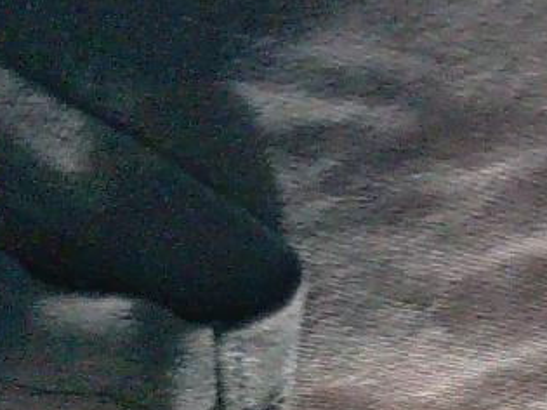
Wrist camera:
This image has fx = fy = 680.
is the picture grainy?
yes, there's visible grain all over it.

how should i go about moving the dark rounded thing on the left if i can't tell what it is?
slowly and gently, with a light grip

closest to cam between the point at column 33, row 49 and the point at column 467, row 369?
the point at column 33, row 49

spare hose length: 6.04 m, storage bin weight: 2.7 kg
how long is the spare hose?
6.04 m

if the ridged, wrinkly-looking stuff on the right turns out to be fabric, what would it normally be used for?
covering or wrapping things

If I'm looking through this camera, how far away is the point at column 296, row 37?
8.5 centimetres

